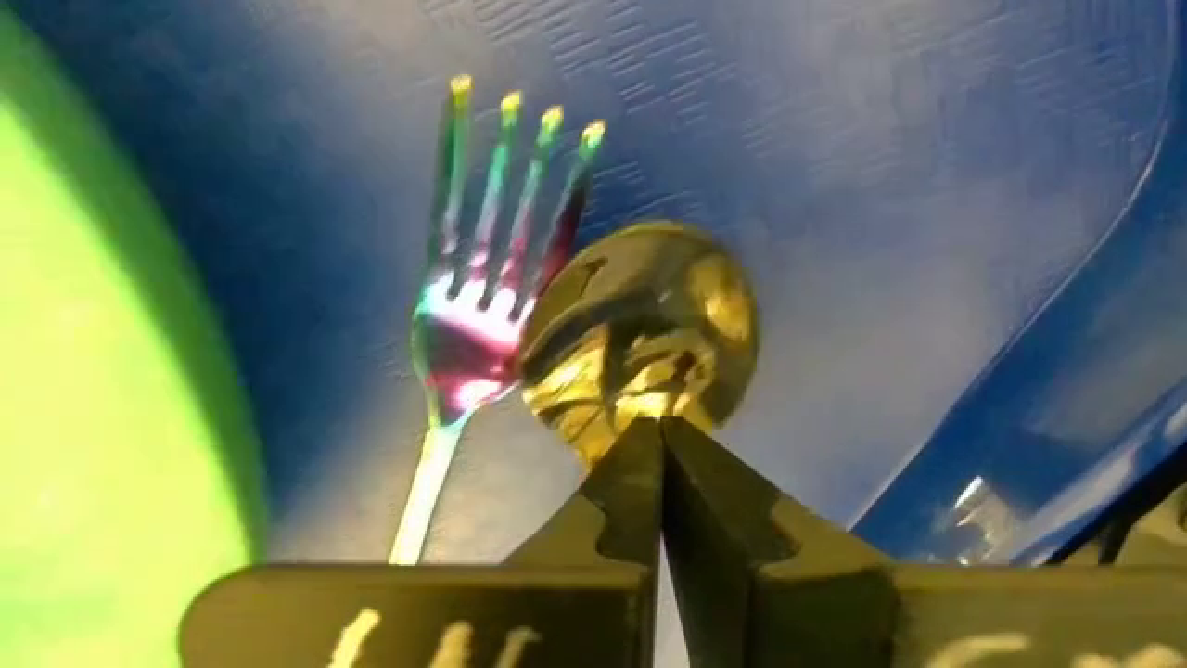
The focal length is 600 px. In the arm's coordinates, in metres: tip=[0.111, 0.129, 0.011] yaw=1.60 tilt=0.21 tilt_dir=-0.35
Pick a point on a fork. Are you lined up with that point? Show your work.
Fork: pixel (486, 279)
Spot straight below the gripper: (654, 392)
Gap right in the image ≈ -0.032 m
Gap up in the image ≈ 0.024 m
Image right, in the arm's axes = (cos(yaw), sin(yaw)) = (cos(1.60), sin(1.60)) = (-0.029, 1.000)
Image up, in the arm's axes = (-sin(yaw), cos(yaw)) = (-1.000, -0.029)
Move = gap right · image right + gap up · image up = -0.032 · (-0.029, 1.000) + 0.024 · (-1.000, -0.029) = (-0.023, -0.033) m
New position = tip + move = (0.111, 0.129) + (-0.023, -0.033) = (0.088, 0.096) m
Length of the move = √((-0.023)² + (-0.033)²) = 0.040 m
Lined up (within 0.02 m)? 0.040 ≥ 0.02, so no
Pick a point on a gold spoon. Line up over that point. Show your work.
Gold spoon: pixel (640, 344)
Spot straight below the gripper: (654, 392)
Gap right in the image ≈ -0.004 m
Gap up in the image ≈ 0.016 m
Image right, in the arm's axes = (cos(yaw), sin(yaw)) = (cos(1.60), sin(1.60)) = (-0.029, 1.000)
Image up, in the arm's axes = (-sin(yaw), cos(yaw)) = (-1.000, -0.029)
Move = gap right · image right + gap up · image up = -0.004 · (-0.029, 1.000) + 0.016 · (-1.000, -0.029) = (-0.016, -0.004) m
New position = tip + move = (0.111, 0.129) + (-0.016, -0.004) = (0.095, 0.125) m
Length of the move = √((-0.016)² + (-0.004)²) = 0.016 m
Lined up to begin with (within 0.02 m)? 0.016 < 0.02, so yes
